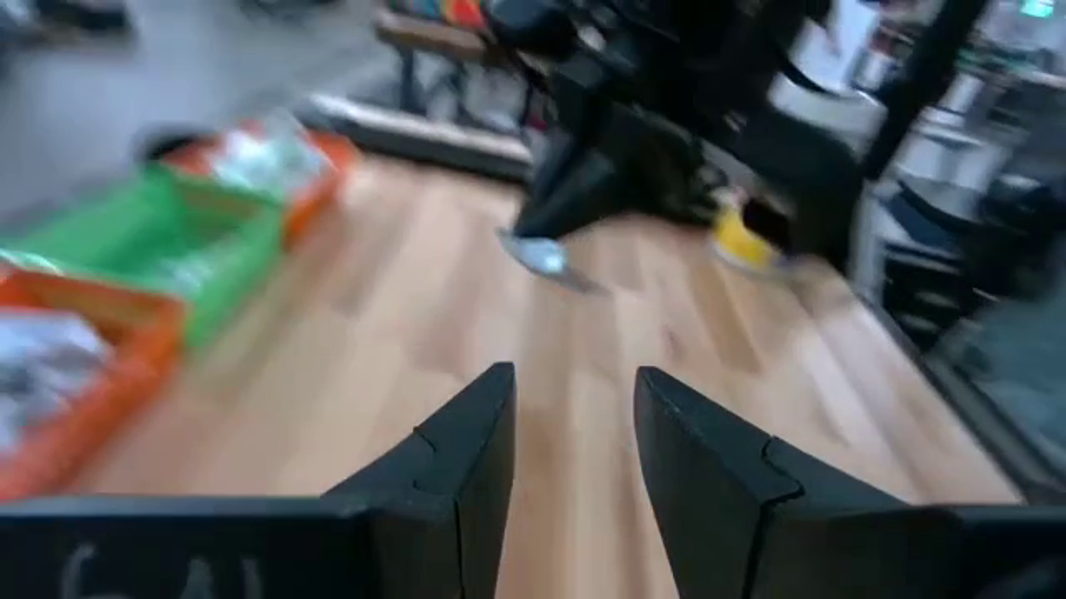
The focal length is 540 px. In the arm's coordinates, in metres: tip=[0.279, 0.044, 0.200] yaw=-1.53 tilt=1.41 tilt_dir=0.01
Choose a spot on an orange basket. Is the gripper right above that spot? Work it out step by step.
Orange basket: pixel (135, 316)
Spot straight below the gripper: below the image
Offset right in the image ≈ -0.229 m
Offset up in the image ≈ 0.188 m
Image right, in the arm's axes = (cos(yaw), sin(yaw)) = (cos(-1.53), sin(-1.53)) = (0.041, -0.999)
Image up, in the arm's axes = (-sin(yaw), cos(yaw)) = (0.999, 0.041)
Move = offset right × image right + offset up × image up = -0.229 × (0.041, -0.999) + 0.188 × (0.999, 0.041) = (0.178, 0.236) m
Target = tip + move = (0.279, 0.044) + (0.178, 0.236) = (0.457, 0.280) m
Length of the move = √(0.178² + 0.236²) = 0.296 m
Lined up (within 0.02 m)? 0.296 ≥ 0.02, so no
